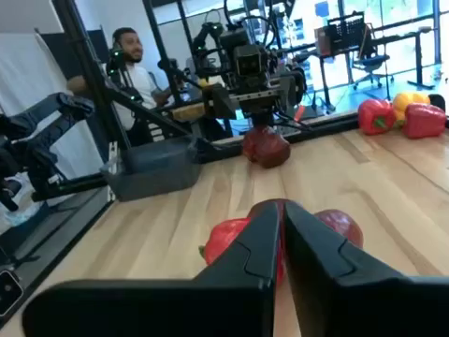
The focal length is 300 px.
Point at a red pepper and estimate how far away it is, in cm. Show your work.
Position in the image: (425, 116)
Endpoints: (406, 118), (445, 126)
Size in pixels = sqrt((445 - 406)**2 + (126 - 118)**2) = 40 px
True size ~ 7.4 cm
Depth = focal length * true size / size in pixels = 300 * 7.4 / 40 = 55.5 cm
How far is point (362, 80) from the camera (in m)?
3.98
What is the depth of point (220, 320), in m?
0.04
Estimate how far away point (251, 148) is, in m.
0.66
